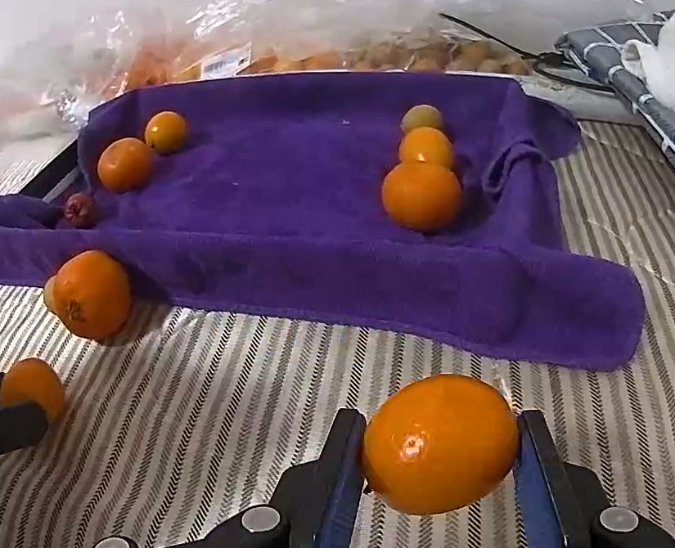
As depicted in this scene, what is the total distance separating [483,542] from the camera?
0.137 metres

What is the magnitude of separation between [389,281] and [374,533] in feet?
0.314

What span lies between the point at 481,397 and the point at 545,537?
3.6cm

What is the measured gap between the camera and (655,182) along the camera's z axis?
0.892 feet

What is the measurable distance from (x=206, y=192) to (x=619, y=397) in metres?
0.257

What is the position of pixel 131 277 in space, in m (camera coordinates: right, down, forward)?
(-0.104, 0.001, 0.237)

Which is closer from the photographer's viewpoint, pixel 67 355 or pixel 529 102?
pixel 67 355

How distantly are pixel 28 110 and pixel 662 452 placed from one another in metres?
0.623

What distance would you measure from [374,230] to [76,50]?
435mm

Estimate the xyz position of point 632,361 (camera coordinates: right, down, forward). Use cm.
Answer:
(11.8, 3.5, 17.7)

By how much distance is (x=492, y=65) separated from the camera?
15.30 inches

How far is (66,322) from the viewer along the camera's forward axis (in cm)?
21.6

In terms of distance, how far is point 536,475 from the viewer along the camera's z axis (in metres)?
0.088

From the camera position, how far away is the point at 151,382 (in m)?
0.208

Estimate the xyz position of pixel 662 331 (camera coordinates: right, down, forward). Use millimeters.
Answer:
(140, 25, 185)

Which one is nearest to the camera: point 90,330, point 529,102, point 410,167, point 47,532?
point 47,532

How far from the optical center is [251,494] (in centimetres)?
16.3

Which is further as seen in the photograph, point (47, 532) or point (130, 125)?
point (130, 125)

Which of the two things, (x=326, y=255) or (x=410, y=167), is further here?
(x=410, y=167)

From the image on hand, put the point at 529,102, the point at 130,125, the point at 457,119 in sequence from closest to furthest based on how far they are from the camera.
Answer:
the point at 529,102
the point at 457,119
the point at 130,125

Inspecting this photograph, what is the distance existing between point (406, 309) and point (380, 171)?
0.122m

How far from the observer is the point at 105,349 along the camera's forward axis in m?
0.228

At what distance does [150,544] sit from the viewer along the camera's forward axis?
151mm
